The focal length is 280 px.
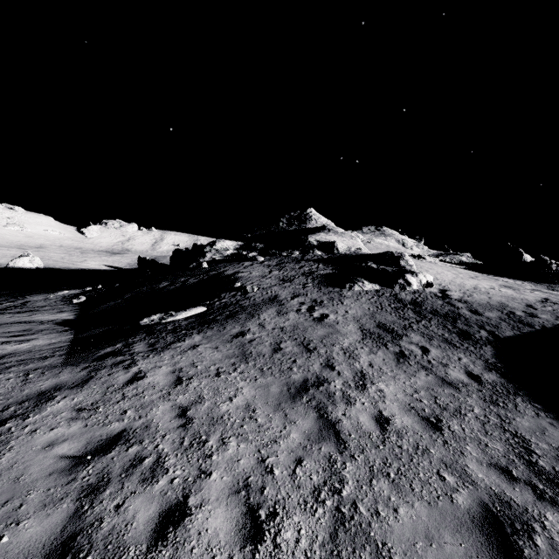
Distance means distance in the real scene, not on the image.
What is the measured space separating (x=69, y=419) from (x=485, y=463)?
24.7ft

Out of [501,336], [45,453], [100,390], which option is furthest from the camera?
[501,336]

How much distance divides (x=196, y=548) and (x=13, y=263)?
56505 mm

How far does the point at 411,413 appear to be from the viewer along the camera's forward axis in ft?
20.1

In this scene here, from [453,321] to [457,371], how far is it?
5452 mm

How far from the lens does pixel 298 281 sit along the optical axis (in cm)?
1991

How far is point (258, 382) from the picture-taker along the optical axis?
282 inches

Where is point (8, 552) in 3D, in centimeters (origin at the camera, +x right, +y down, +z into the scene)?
(-300, 302, 309)

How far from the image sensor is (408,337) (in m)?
10.9

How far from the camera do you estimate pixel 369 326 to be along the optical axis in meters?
12.0

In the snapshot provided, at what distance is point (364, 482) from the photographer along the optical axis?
4266 millimetres

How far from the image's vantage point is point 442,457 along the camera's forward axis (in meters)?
4.86

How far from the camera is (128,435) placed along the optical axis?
5.00m

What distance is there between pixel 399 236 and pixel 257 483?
5899cm

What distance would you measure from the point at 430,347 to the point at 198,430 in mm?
8419

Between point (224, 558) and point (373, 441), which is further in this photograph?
point (373, 441)

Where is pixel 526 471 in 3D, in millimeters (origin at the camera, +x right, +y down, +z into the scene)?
(4069, 3162, 4609)

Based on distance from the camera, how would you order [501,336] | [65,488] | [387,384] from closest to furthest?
[65,488] → [387,384] → [501,336]

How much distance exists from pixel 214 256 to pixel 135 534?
98.2ft

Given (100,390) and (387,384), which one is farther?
(387,384)

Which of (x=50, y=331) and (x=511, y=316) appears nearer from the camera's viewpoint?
(x=50, y=331)

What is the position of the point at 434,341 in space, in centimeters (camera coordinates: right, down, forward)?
(584, 235, 1052)

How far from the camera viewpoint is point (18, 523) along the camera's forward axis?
3396mm
